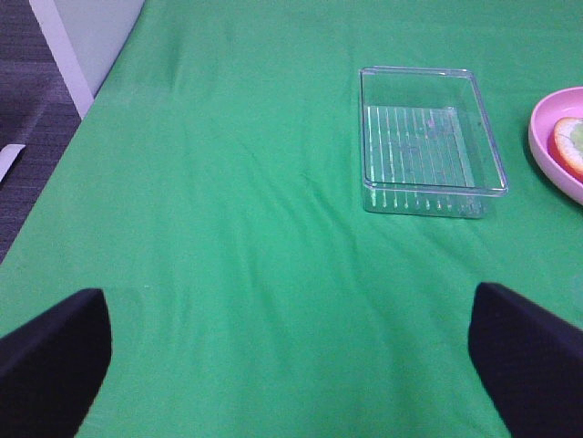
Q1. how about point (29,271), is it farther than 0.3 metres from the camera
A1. Yep.

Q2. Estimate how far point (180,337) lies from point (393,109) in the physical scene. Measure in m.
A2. Around 0.368 metres.

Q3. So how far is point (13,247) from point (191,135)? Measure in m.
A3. Around 0.215 metres.

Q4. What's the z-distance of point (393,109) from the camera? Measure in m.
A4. Around 0.564 metres.

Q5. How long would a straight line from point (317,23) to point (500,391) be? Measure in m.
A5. Around 0.669 metres.

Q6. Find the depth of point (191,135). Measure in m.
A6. Around 0.531 metres.

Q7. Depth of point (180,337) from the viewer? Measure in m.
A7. Around 0.373 metres.

